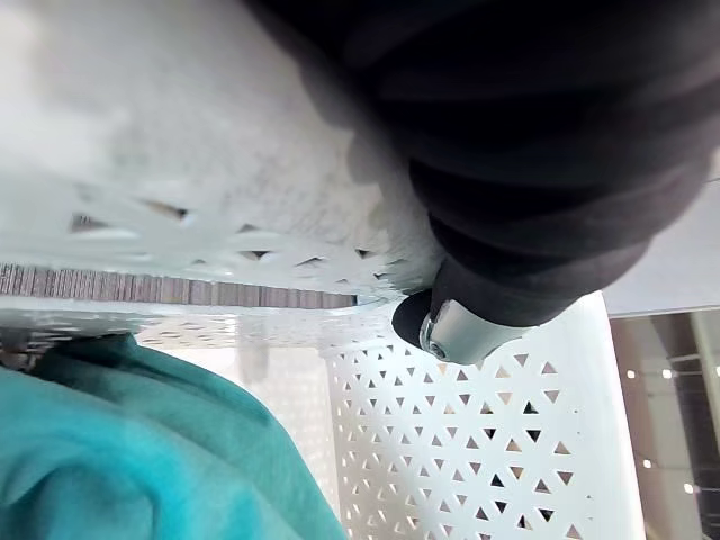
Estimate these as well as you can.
i need the depth for the point at column 483, row 330
(Unit: cm) Tell me briefly.
I'd say 8.3 cm.

Estimate the distance between the camera and the point at column 176, row 296. (Unit: cm) Tell me briefly.
About 9.9 cm.

How far is the point at column 581, row 502 to the point at column 176, row 296 (cm)? Tell me briefly.
Around 19.0 cm, point to point.

